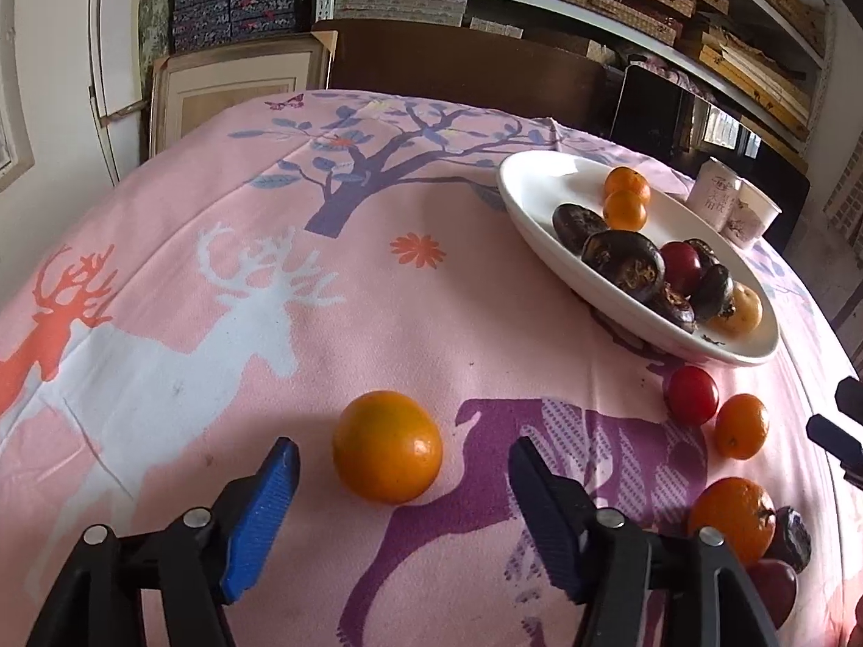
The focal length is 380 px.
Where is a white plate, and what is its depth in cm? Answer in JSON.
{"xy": [538, 181], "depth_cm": 27.5}
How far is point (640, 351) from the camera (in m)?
0.184
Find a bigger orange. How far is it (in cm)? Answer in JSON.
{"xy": [386, 439], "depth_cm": 10.1}
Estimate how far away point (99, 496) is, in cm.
10.1
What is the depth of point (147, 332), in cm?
15.3
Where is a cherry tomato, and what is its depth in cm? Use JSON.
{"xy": [690, 392], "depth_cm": 14.3}
